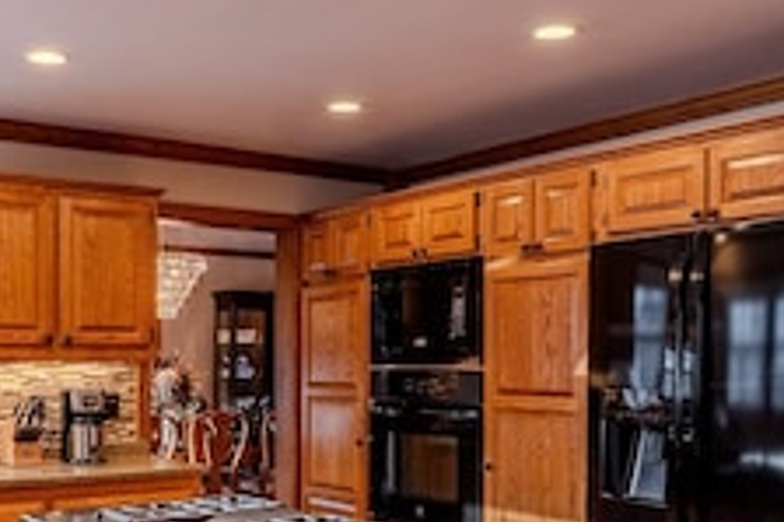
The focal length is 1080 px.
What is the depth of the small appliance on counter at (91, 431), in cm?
471.1
